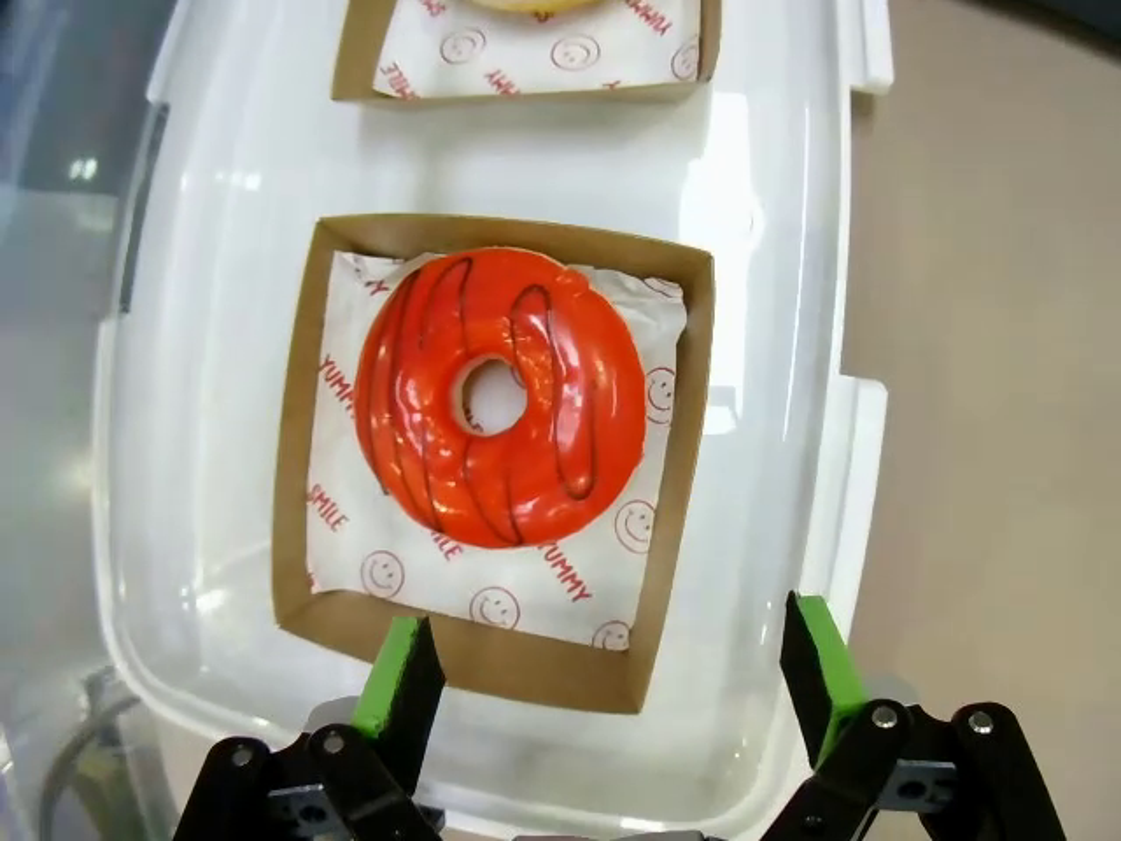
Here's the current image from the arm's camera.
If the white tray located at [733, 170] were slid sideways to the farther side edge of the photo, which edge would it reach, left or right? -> left
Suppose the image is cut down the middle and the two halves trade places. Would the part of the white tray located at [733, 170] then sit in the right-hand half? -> no
